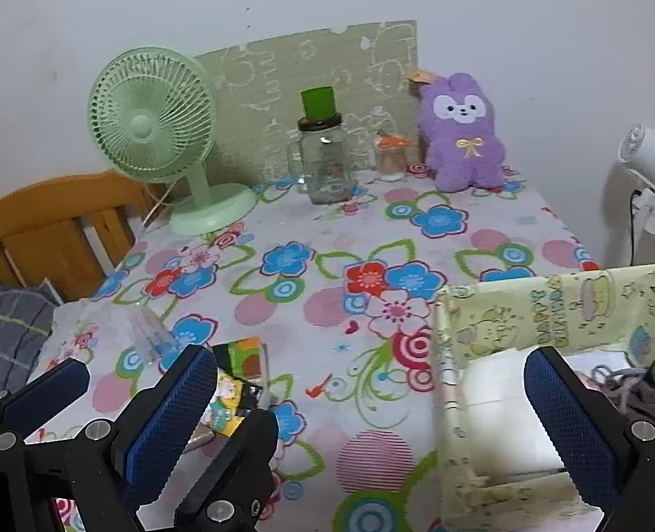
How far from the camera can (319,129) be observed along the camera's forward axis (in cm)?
54.7

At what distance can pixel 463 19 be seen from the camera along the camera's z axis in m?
0.542

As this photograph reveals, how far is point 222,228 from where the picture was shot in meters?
0.615

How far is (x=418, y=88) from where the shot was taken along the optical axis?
622 mm

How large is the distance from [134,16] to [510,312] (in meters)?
0.799

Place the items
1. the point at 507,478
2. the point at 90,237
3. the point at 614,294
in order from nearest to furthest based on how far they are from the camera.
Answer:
the point at 507,478 < the point at 614,294 < the point at 90,237

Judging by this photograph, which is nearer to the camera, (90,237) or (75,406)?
(75,406)

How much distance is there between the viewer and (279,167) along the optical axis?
738 millimetres

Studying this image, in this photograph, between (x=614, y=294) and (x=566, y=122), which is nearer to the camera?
(x=614, y=294)

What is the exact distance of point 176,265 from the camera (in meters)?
0.547

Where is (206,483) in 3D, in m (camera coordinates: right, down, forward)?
(-0.032, 0.055, 0.081)

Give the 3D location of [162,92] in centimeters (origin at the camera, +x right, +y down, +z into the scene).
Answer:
(-23.3, -23.1, 44.5)

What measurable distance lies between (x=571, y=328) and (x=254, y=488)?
0.267m

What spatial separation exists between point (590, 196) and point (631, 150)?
0.671 feet

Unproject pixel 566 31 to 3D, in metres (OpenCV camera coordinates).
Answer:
(0.453, -0.454, 0.517)

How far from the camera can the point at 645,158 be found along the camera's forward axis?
1.599ft

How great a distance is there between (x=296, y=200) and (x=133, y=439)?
60.5cm

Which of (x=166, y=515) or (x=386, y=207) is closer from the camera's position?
(x=166, y=515)

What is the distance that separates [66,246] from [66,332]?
0.358 m

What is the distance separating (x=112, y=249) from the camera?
2.754 ft

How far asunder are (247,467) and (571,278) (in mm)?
248

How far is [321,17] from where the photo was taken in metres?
0.564

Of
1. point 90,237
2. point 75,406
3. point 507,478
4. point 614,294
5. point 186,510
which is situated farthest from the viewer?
point 90,237
